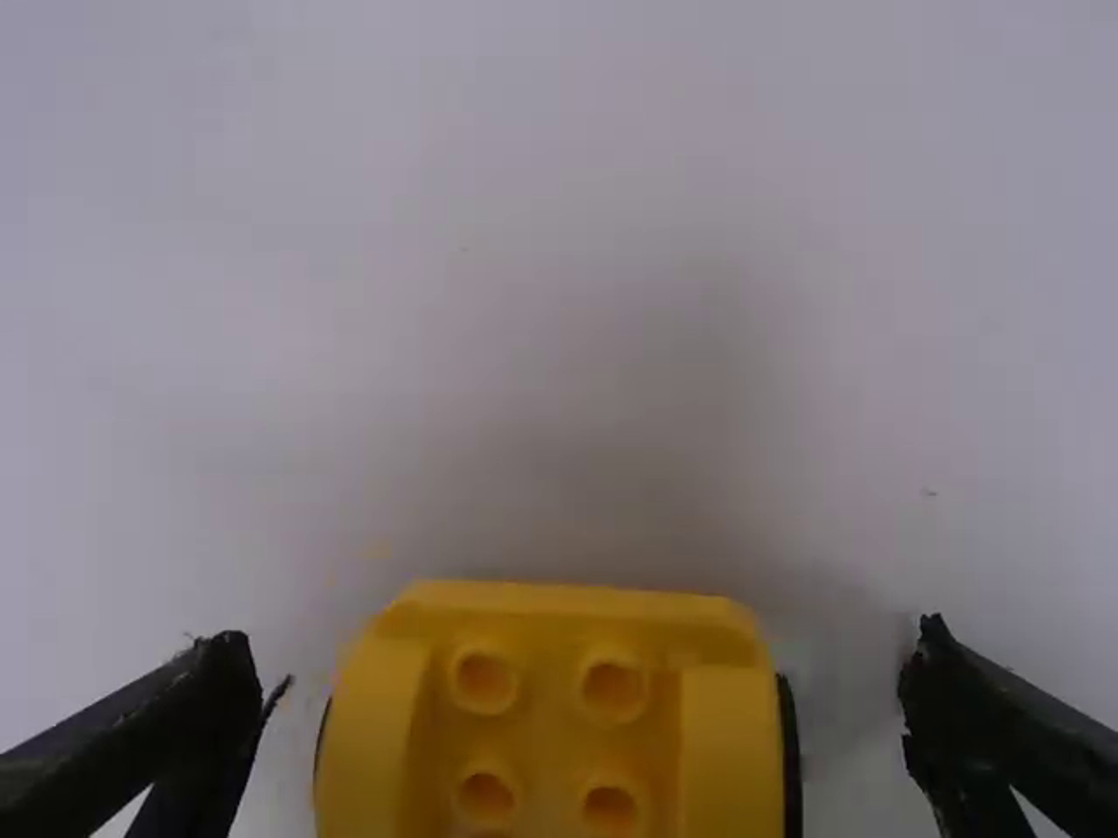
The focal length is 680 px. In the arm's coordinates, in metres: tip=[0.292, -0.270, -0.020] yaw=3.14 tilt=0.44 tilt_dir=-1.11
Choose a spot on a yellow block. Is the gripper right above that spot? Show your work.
Yellow block: pixel (551, 723)
Spot straight below the gripper: (577, 672)
Offset right in the image: about -0.002 m
Offset up in the image: about -0.003 m
Image right, in the arm's axes = (cos(yaw), sin(yaw)) = (cos(3.14), sin(3.14)) = (-1.000, 0.002)
Image up, in the arm's axes = (-sin(yaw), cos(yaw)) = (-0.002, -1.000)
Move = offset right * image right + offset up * image up = -0.002 * (-1.000, 0.002) + (-0.003) * (-0.002, -1.000) = (0.002, 0.003) m
Goal = tip + move = (0.292, -0.270) + (0.002, 0.003) = (0.294, -0.267) m
Distance to move = sqrt(0.002^2 + 0.003^2) = 0.004 m
Lined up (within 0.02 m)? 0.004 < 0.02, so yes
